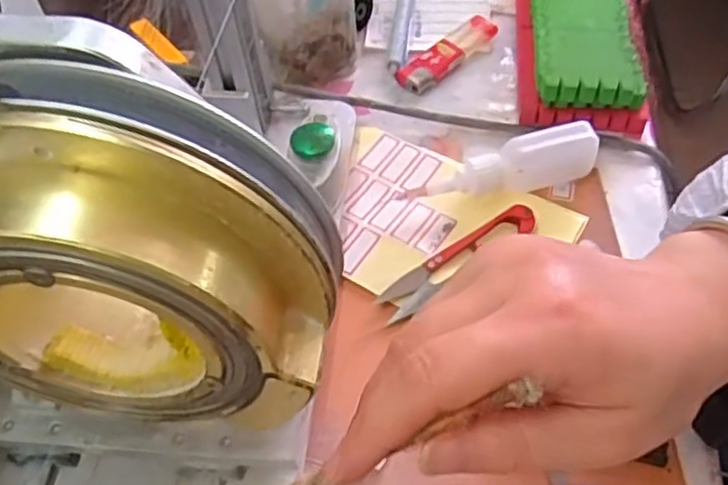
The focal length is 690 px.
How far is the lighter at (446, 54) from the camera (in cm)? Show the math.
Opposite edges: (400, 86), (496, 24)
Physical size ≈ 7.8 cm
Size in the image = √((496 − 400)² + (86 − 24)²) = 114 px
Depth = focal length × physical size / size in the image = 690 × 7.8 / 114 = 47.2 cm
